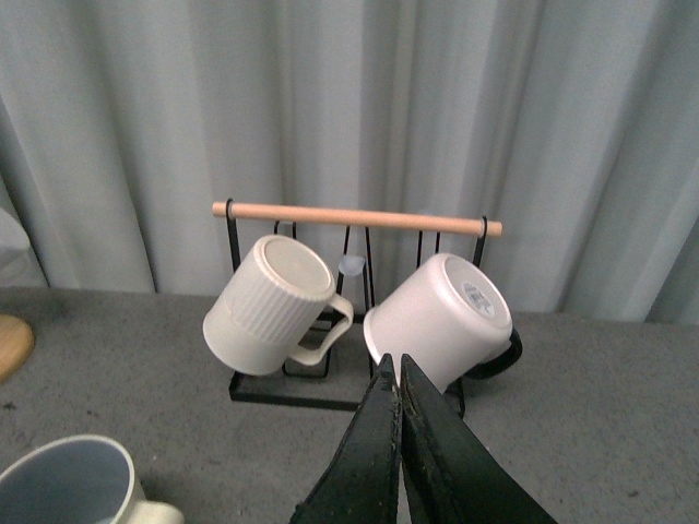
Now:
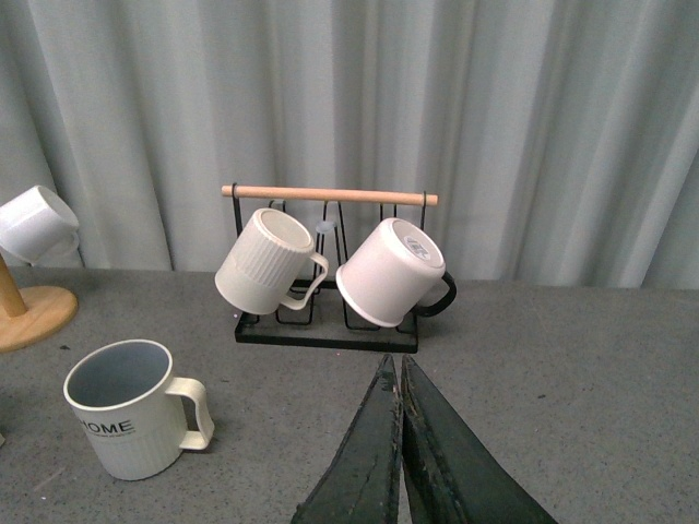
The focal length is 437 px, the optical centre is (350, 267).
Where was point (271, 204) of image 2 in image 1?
[277, 226]
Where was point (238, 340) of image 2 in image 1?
[234, 398]
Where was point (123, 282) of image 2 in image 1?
[95, 308]
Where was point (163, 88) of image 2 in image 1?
[138, 69]
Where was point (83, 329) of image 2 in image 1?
[37, 377]
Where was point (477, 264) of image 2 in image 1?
[527, 293]
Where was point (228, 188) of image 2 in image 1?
[221, 206]
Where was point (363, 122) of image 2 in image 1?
[394, 117]
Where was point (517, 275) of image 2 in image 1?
[569, 304]
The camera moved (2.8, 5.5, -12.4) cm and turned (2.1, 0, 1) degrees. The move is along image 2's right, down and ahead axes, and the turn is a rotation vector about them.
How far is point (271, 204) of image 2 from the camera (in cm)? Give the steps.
Match in image 1: (277, 226)
Lens distortion: small
Without the rotation = (277, 226) rotated by (-2.1, 0, -1) degrees = (277, 243)
Disparity in y = 243 - 204 = 39 px
Pixels from centre = 243 - 267 = -24 px
Depth = (focal length * move down - pixels from centre * move ahead) / disparity = (437 * 5.5 - (-24) * (-12.4)) / 39 = (2403.5 - 297.6) / 39 = 2105.9 / 39 = 54.0 cm
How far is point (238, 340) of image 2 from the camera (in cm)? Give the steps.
Match in image 1: (234, 398)
Lens distortion: small
Without the rotation = (234, 398) rotated by (-2.1, 0, -1) degrees = (235, 418)
Disparity in y = 418 - 340 = 78 px
Pixels from centre = 418 - 267 = 151 px
Depth = (focal length * move down - pixels from centre * move ahead) / disparity = (437 * 5.5 - 151 * (-12.4)) / 78 = (2403.5 - (-1872.4)) / 78 = 4275.9 / 78 = 54.8 cm
